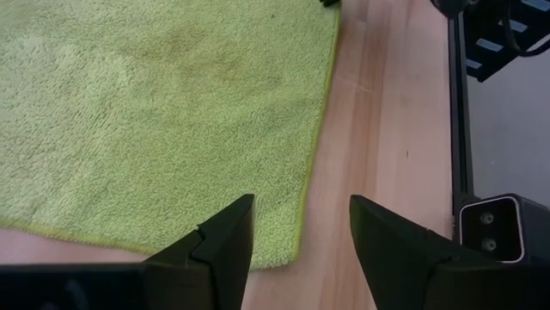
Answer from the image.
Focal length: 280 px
Q1. how far forward must the claw go to be level with the green cloth located at <163, 91>
A1. 0.121 m.

Q2. what correction lines the end effector up with the green cloth located at <163, 91>? horizontal and vertical
A2. Left by 0.098 m, then up by 0.030 m.

